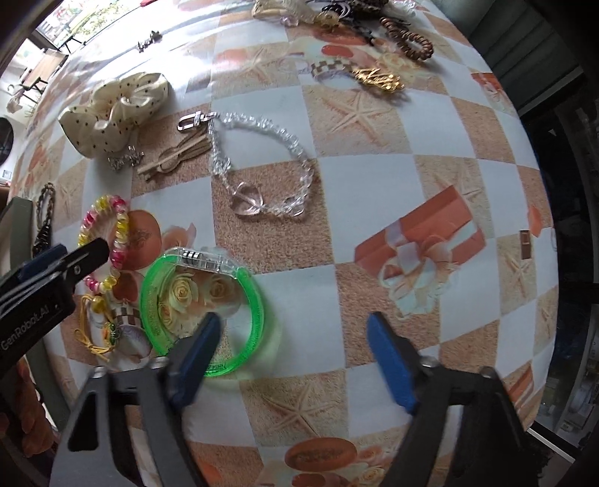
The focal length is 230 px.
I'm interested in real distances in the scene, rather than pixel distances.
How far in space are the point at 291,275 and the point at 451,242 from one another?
108 millimetres

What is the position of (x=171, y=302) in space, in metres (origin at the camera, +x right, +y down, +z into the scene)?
(-0.077, 0.029, 0.129)

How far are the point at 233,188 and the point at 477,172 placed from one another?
0.181 metres

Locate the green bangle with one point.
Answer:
[202,311]

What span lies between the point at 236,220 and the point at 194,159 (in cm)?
5.4

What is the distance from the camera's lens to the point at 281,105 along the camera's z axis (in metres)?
0.132

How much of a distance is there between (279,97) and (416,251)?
13.7cm

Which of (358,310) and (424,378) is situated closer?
(424,378)

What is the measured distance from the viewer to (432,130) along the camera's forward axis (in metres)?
0.130

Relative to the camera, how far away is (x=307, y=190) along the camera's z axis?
130mm

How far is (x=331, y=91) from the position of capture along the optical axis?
132mm

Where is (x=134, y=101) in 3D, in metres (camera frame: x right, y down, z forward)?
(-0.122, -0.119, 0.114)

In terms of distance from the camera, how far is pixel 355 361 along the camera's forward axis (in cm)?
12.6

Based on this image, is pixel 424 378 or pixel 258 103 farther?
pixel 258 103

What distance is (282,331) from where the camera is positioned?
0.418 ft

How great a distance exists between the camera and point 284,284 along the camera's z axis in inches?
5.06

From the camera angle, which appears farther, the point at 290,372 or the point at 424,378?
the point at 290,372

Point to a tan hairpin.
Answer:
[174,159]

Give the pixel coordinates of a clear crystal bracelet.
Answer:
(262, 168)

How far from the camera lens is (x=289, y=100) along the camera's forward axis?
13.2 cm
